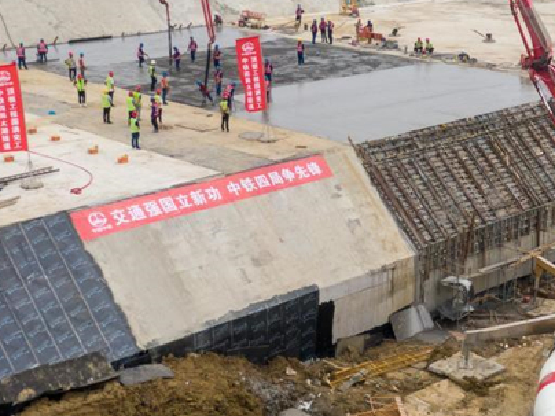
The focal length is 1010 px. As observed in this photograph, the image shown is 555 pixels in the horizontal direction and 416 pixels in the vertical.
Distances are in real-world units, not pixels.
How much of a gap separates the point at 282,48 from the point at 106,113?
660 inches

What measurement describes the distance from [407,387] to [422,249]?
17.5 ft

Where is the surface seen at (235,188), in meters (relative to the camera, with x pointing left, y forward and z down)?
(1.17, 28.70, -0.55)

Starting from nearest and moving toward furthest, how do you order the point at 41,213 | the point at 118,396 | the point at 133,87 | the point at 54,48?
the point at 118,396 < the point at 41,213 < the point at 133,87 < the point at 54,48

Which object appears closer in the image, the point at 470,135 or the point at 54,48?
the point at 470,135

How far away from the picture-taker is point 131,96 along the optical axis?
33.9 m

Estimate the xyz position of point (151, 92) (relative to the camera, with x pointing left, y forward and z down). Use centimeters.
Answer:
(513, 4163, -473)

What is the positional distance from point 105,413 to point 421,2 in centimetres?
4963

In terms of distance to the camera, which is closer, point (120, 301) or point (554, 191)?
point (120, 301)

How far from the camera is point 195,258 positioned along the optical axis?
87.5 feet

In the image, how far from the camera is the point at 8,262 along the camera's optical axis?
2481 cm

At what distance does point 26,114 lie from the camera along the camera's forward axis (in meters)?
37.7

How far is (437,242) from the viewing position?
30115 millimetres

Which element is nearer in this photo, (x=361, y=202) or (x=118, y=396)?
(x=118, y=396)

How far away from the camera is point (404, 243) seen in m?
29.8

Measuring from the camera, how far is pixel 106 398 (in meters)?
22.2

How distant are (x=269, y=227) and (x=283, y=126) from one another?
7.85 m

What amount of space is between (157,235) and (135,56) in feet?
80.7

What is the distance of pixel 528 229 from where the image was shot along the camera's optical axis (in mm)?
32598

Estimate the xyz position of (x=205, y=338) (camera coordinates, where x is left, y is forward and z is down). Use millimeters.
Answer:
(1762, 25278, 3204)

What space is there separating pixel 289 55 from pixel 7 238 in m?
26.3

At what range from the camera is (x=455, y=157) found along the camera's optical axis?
3363cm

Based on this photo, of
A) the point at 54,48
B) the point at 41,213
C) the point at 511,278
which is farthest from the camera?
the point at 54,48
